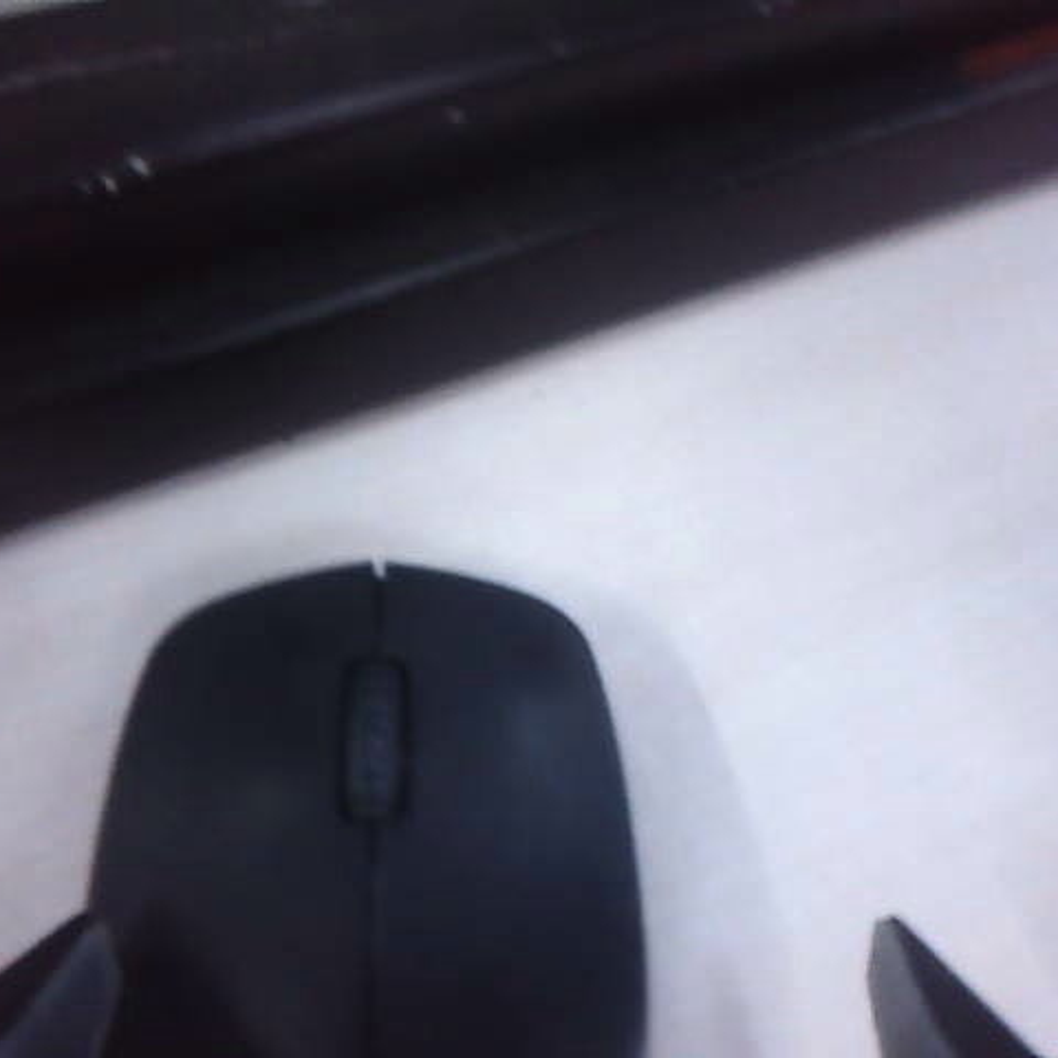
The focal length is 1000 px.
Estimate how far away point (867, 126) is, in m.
0.145
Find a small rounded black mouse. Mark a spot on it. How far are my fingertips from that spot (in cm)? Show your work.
Where the fingertips would meet: pixel (485, 932), depth ~ 9.5 cm
Small rounded black mouse: pixel (366, 858), depth ~ 9.8 cm
Forward = object depth - fingertip depth = 9.8 - 9.5 = 0.3 cm
Right of the fingertips ~ -1.2 cm
Down from the fingertips ~ -0.6 cm
Total distance = sqrt(forward**2 + right**2 + down**2) = sqrt(0.3**2 + (-1.2)**2 + (-0.6)**2) = 1.4 cm
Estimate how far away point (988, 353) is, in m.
0.166
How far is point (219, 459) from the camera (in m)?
0.139
